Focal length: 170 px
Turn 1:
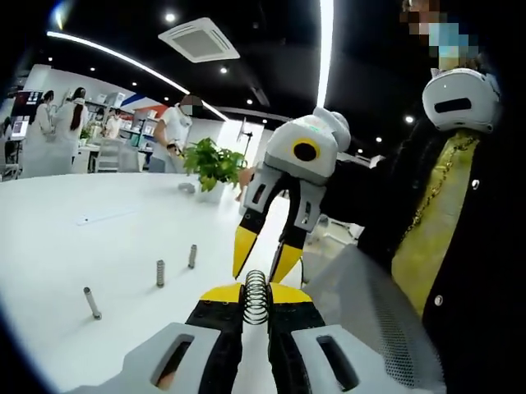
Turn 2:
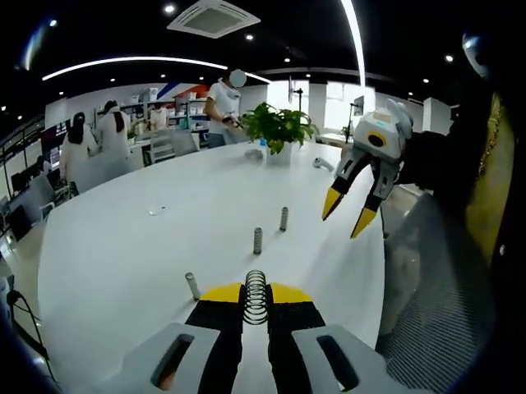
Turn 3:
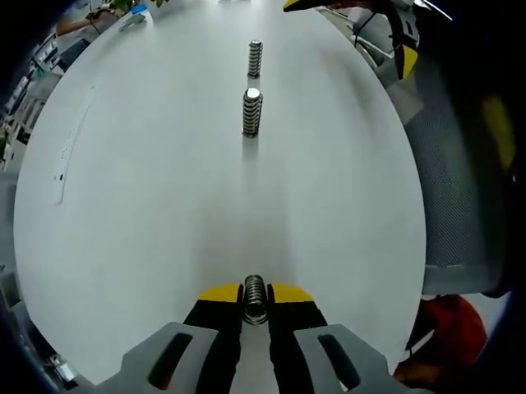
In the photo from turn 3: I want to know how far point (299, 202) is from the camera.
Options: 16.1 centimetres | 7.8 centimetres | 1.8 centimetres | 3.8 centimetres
16.1 centimetres
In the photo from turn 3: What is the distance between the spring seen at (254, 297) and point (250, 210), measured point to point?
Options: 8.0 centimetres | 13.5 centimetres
8.0 centimetres
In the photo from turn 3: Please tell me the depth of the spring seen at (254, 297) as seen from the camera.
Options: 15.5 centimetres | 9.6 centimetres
9.6 centimetres
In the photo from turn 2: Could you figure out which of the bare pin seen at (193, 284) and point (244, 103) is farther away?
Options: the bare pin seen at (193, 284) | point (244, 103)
point (244, 103)
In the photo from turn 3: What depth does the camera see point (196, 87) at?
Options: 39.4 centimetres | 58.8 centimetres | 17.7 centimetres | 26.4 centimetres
17.7 centimetres
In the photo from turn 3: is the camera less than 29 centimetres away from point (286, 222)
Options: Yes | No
Yes
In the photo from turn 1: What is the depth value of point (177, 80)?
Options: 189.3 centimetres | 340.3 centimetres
340.3 centimetres
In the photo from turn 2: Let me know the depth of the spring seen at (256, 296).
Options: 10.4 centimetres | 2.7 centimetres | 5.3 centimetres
10.4 centimetres
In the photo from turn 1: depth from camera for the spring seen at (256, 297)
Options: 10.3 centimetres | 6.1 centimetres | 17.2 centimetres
10.3 centimetres
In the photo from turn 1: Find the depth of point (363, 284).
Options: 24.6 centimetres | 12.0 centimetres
24.6 centimetres
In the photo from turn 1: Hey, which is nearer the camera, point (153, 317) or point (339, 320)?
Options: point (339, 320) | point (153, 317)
point (153, 317)
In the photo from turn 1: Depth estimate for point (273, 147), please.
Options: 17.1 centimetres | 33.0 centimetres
17.1 centimetres
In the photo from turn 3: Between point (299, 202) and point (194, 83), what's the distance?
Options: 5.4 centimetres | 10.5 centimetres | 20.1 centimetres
20.1 centimetres
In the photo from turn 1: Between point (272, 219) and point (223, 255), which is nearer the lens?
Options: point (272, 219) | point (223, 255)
point (223, 255)
